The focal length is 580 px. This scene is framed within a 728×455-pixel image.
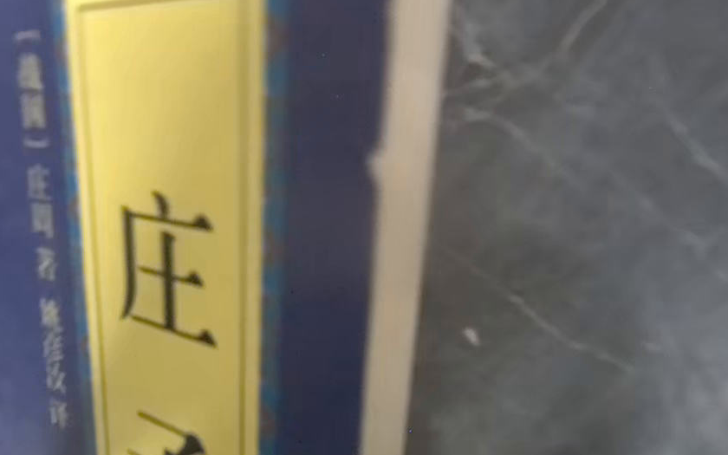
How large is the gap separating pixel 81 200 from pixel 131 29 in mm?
29

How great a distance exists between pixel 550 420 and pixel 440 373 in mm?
15

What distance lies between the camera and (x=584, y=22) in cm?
8.0

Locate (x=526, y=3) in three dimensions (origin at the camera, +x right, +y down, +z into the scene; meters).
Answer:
(0.018, -0.025, 0.080)

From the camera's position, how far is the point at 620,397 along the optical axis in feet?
0.285

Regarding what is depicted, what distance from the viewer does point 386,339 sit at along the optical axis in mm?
90

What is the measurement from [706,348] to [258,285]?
5.8 cm

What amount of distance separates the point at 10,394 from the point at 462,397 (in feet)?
0.294

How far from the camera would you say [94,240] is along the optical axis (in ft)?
0.311

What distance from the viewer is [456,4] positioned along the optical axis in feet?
0.267

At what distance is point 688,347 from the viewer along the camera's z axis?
8.4 centimetres

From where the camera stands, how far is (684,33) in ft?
0.257

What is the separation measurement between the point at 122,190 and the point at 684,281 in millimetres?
79

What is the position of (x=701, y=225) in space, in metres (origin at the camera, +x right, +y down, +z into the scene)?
(0.038, 0.000, 0.082)

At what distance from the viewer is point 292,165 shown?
0.284 feet

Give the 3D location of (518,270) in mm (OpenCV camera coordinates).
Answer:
(19, 6, 86)

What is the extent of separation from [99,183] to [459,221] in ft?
0.190

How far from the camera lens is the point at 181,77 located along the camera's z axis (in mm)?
87
